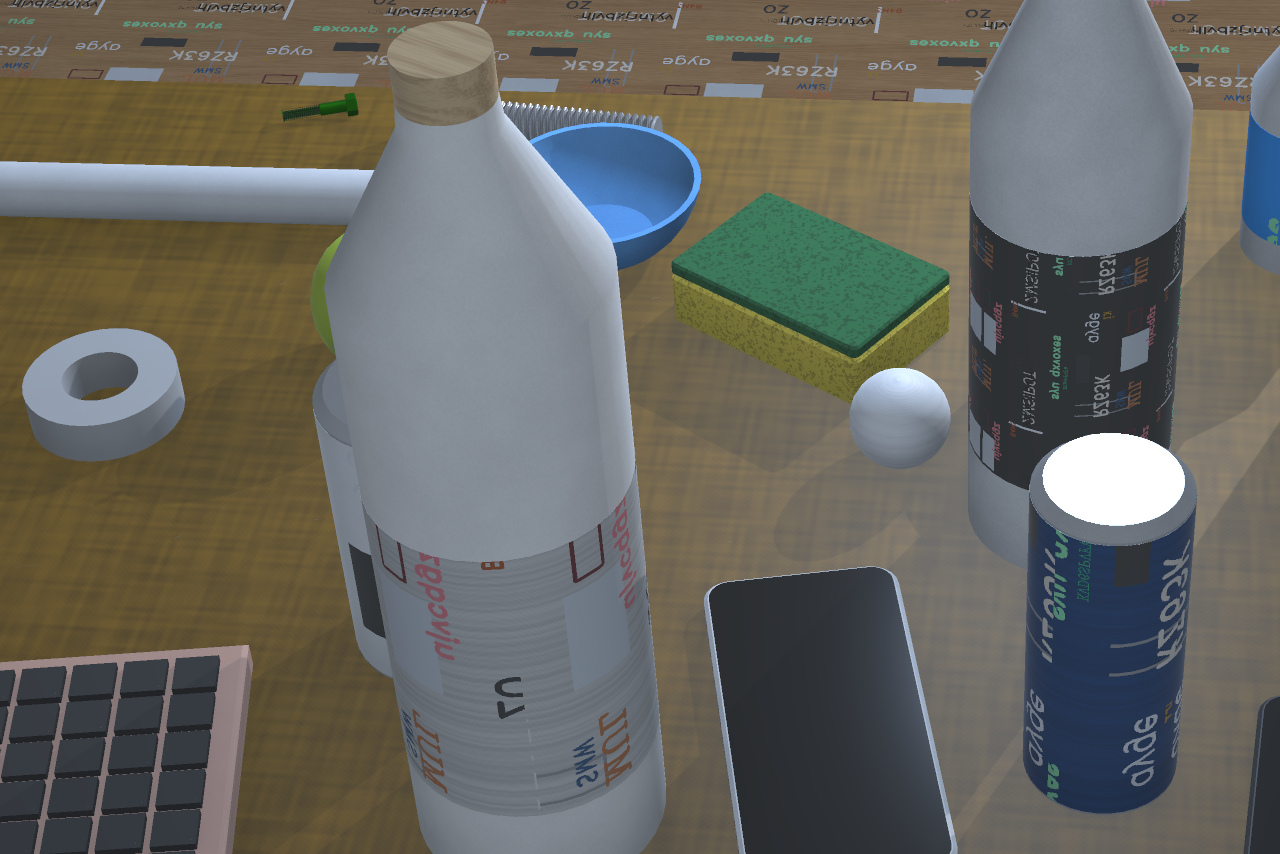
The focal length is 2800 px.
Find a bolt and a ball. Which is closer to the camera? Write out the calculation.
Bolt: at (325, 108), depth ≈ 132.8 cm
Ball: at (899, 418), depth ≈ 108.4 cm
Comparison: 108.4 < 132.8
Closer: ball
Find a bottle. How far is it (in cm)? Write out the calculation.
Location: (497, 473)
Endpoints: (354, 455), (631, 428)
Span in the image = √((631 − 354)² + (455 − 428)²) = 278 px
Actual span ≈ 8.5 cm
Distance = focal length × actual span / span in the image = 2800 × 8.5 / 278 = 85.6 cm
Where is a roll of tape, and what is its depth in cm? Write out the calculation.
Location: (111, 416)
Endpoints: (28, 415), (179, 374)
Span in the image = √((179 − 28)² + (415 − 374)²) = 156 px
Actual span ≈ 6.4 cm
Distance = focal length × actual span / span in the image = 2800 × 6.4 / 156 = 114.9 cm
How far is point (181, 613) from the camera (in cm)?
107.6
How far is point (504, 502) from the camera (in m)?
0.841
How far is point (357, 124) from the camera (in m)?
1.327
